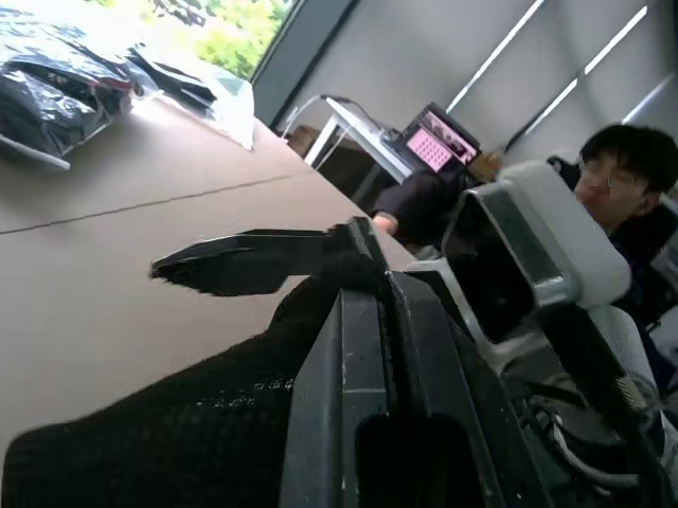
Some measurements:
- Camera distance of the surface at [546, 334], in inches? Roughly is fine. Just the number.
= 6
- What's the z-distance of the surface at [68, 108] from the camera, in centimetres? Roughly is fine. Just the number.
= 29
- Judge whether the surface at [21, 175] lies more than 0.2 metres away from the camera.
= yes
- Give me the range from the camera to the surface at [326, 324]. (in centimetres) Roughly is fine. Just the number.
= 8
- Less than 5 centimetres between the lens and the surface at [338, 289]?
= no
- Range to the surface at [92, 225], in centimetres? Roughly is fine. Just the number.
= 28
